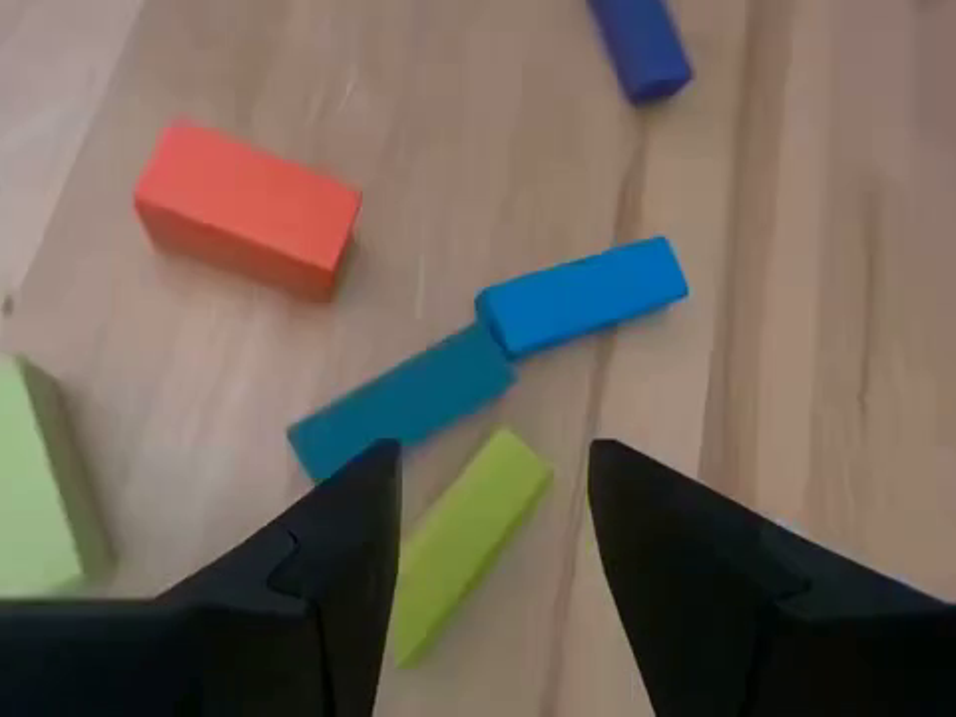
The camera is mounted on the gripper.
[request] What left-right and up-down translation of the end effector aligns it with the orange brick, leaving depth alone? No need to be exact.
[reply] Left by 7 cm, up by 3 cm.
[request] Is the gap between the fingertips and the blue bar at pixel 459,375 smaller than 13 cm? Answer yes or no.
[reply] Yes.
